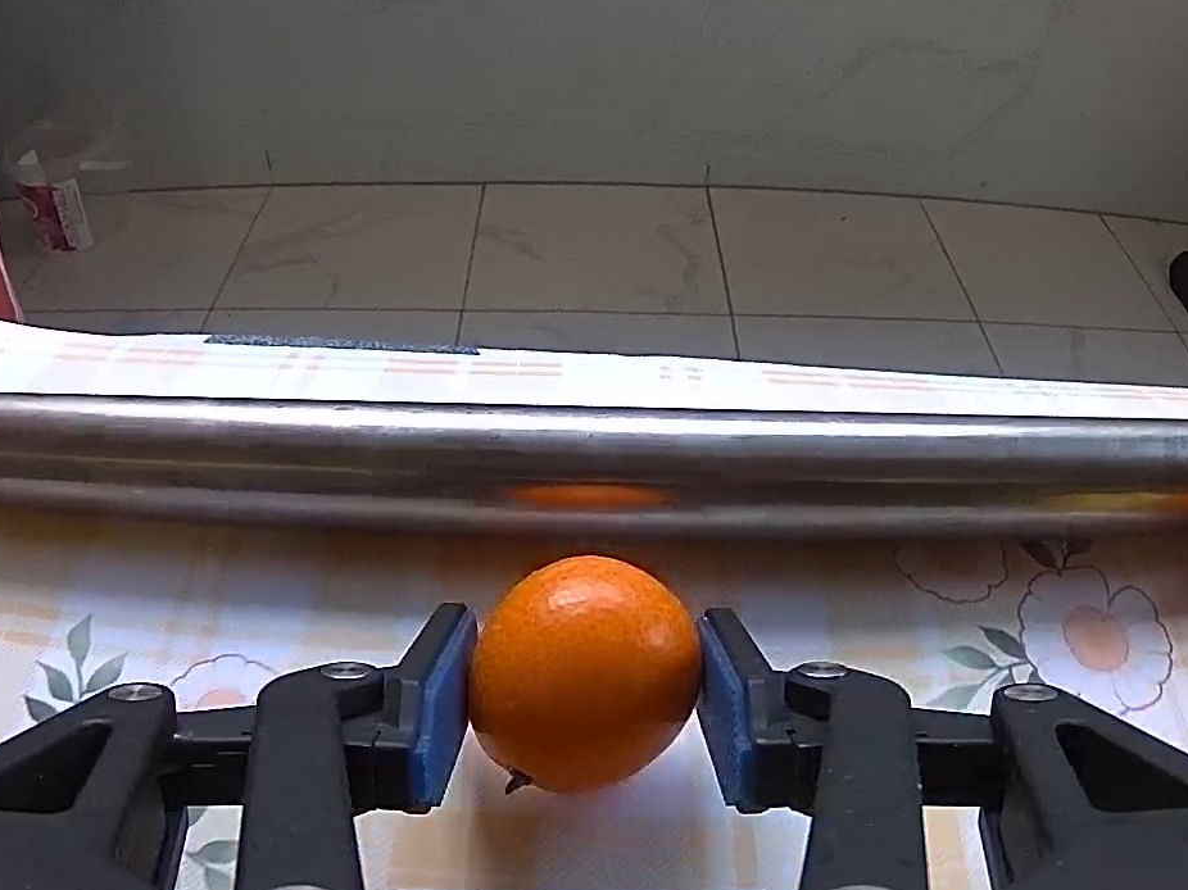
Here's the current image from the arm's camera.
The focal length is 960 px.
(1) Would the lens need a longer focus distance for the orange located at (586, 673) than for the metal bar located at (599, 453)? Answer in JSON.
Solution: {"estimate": "no"}
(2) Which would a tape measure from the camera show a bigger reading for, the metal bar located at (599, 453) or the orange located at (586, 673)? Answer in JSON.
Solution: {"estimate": "the metal bar"}
